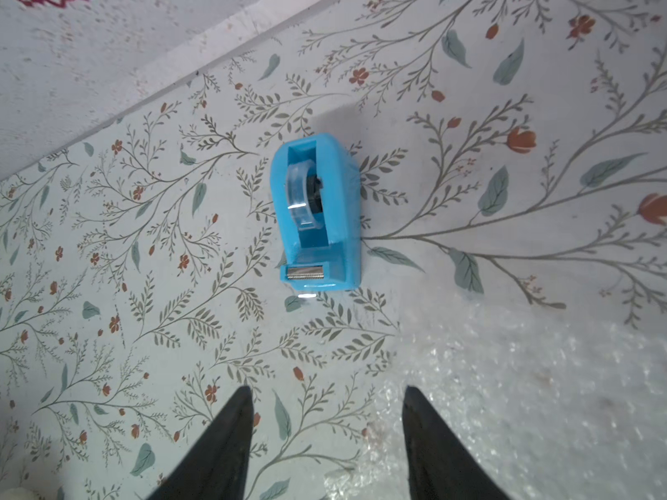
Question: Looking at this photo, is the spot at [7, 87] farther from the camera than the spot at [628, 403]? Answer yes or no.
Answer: Yes.

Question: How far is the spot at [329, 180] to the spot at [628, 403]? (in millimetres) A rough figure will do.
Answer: Approximately 194 mm.

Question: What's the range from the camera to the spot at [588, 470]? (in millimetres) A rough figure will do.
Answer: Approximately 150 mm.

